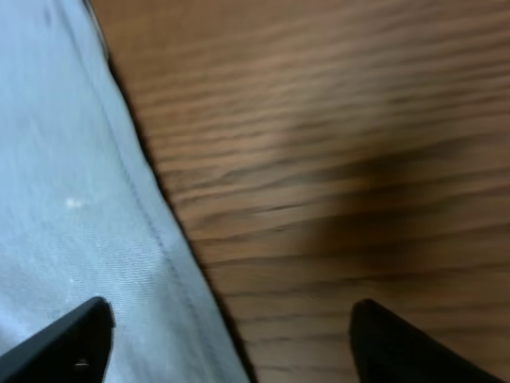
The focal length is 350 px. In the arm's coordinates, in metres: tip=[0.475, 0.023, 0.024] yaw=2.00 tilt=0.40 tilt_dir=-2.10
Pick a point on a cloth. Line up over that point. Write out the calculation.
Cloth: pixel (36, 229)
Spot straight below the gripper: (250, 278)
Error right in the picture ≈ -0.093 m
Error up in the picture ≈ 0.012 m
Picture right, in the arm's axes = (cos(yaw), sin(yaw)) = (cos(2.00), sin(2.00)) = (-0.416, 0.909)
Picture up, in the arm's axes = (-sin(yaw), cos(yaw)) = (-0.909, -0.416)
Move = error right × picture right + error up × picture up = -0.093 × (-0.416, 0.909) + 0.012 × (-0.909, -0.416) = (0.028, -0.090) m
Target = tip + move = (0.475, 0.023) + (0.028, -0.090) = (0.503, -0.067) m
Length of the move = √(0.028² + (-0.090)²) = 0.094 m
Already lined up (within 0.02 m)? 0.094 ≥ 0.02, so no
